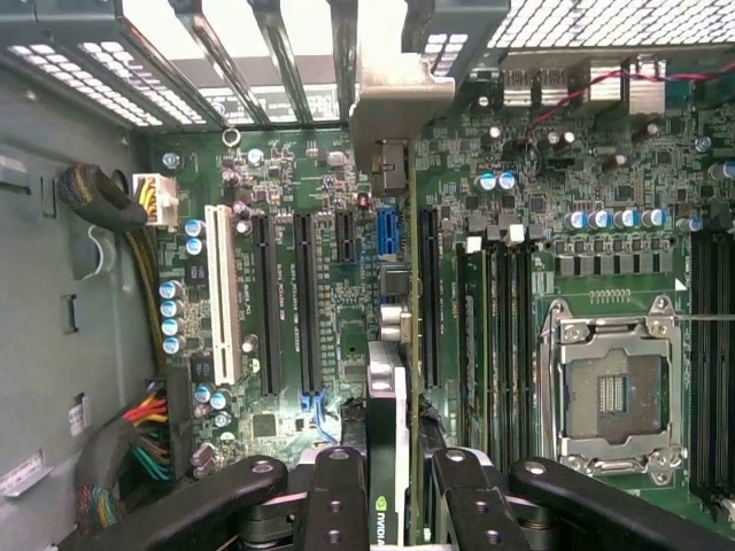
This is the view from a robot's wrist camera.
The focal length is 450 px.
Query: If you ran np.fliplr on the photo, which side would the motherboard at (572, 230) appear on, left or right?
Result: Left.
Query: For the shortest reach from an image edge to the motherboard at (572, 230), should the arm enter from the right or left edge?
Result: Right.
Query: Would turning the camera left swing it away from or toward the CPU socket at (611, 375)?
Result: Away from.
